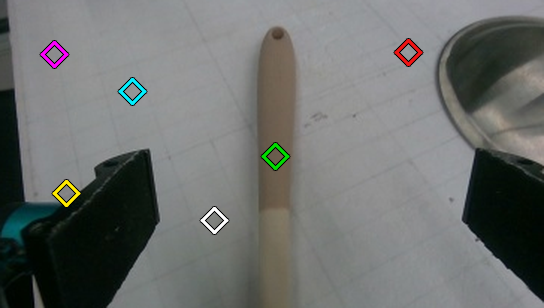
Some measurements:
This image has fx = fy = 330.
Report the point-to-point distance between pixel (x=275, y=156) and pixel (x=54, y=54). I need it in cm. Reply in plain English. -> A straight line from pixel (x=275, y=156) to pixel (x=54, y=54) would be 17.5 cm long.
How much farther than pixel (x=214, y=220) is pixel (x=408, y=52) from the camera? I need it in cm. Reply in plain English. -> Depth-wise, pixel (x=408, y=52) exceeds pixel (x=214, y=220) by 5.5 cm.
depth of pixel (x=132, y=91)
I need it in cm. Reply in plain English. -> From the viewpoint of this photo, pixel (x=132, y=91) is 20.3 cm away.
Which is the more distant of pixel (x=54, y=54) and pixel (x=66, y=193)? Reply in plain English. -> From the camera's viewpoint, the farther of pixel (x=54, y=54) and pixel (x=66, y=193) is pixel (x=54, y=54).
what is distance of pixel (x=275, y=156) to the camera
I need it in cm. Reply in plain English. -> The distance between the lens and pixel (x=275, y=156) is 16.1 cm.
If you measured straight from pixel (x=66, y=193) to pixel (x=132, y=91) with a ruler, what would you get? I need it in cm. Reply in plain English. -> The 3D distance between pixel (x=66, y=193) and pixel (x=132, y=91) comes to 7.1 cm.
